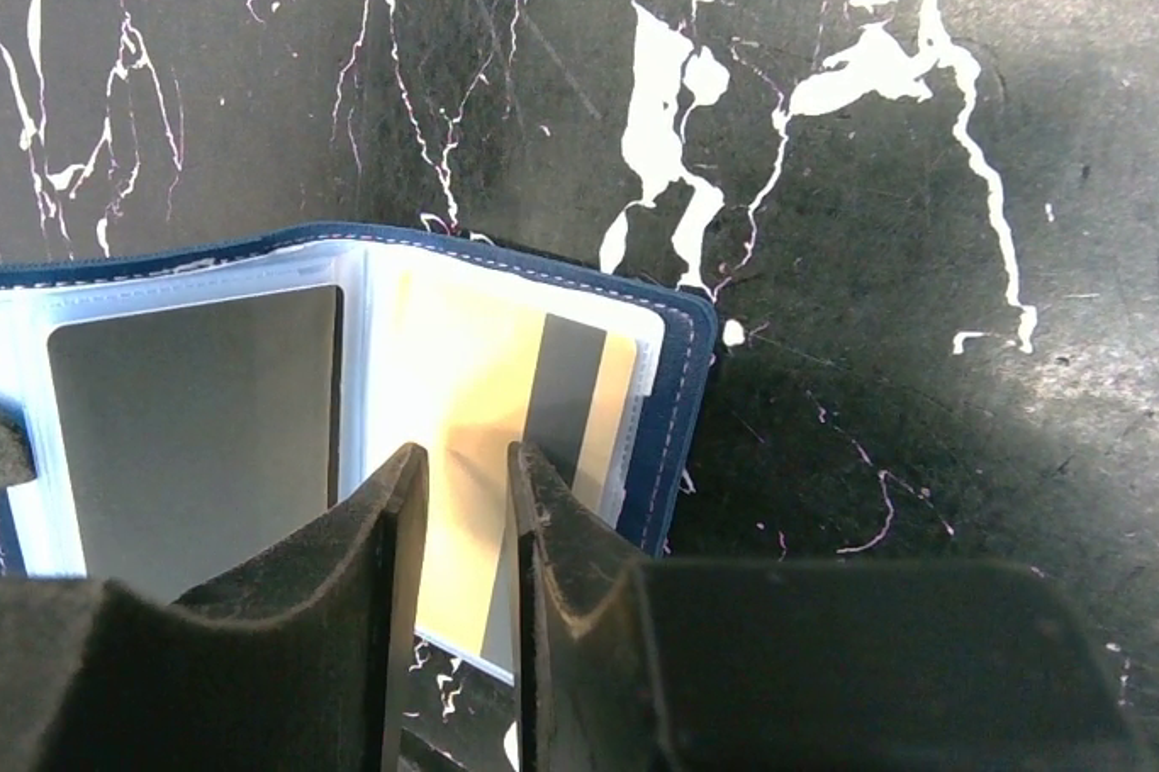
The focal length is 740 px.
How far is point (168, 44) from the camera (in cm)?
18.6
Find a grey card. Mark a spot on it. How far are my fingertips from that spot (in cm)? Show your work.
Where the fingertips would meet: at (462, 459), depth ~ 14.9 cm
Grey card: at (197, 386), depth ~ 13.7 cm
Ahead = object depth - fingertip depth = 13.7 - 14.9 = -1.2 cm
Right of the fingertips ~ -4.9 cm
Down from the fingertips ~ -1.5 cm
Straight-line distance = sqrt(ahead**2 + right**2 + down**2) = sqrt((-1.2)**2 + (-4.9)**2 + (-1.5)**2) = 5.3 cm
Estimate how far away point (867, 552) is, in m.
0.129
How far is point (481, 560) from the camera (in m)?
0.169
